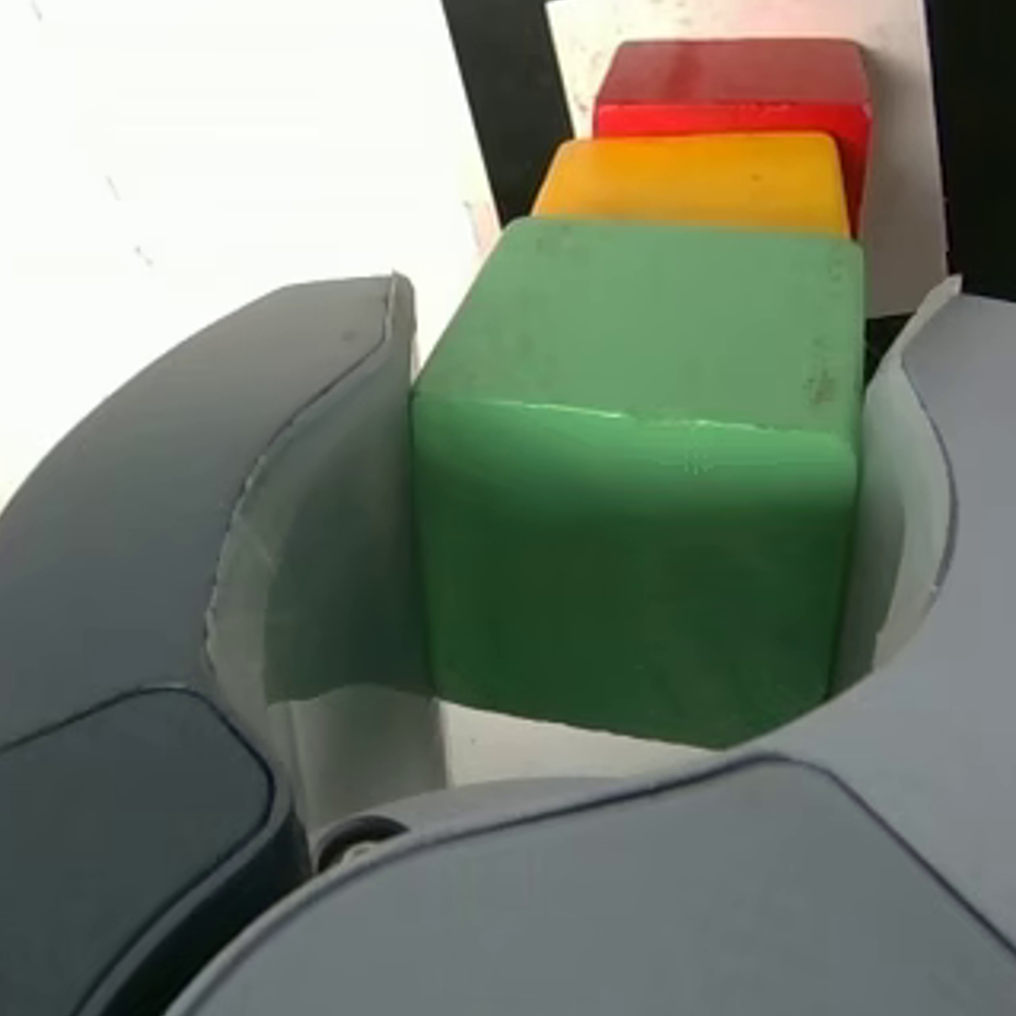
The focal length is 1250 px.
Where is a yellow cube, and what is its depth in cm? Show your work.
Pixel: (692, 179)
Endpoints: (552, 165), (841, 185)
Span in pixels = sqrt((841 - 552)**2 + (185 - 165)**2) = 290 px
True span ~ 4.0 cm
Distance from the camera = focal length * true span / span in pixels = 1250 * 4.0 / 290 = 17.2 cm
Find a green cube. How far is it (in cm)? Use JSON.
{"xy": [565, 466], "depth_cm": 10.9}
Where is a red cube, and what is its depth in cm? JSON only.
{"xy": [664, 84], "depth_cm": 19.2}
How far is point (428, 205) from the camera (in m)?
0.24
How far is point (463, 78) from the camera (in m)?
0.23
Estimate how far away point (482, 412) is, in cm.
11.0
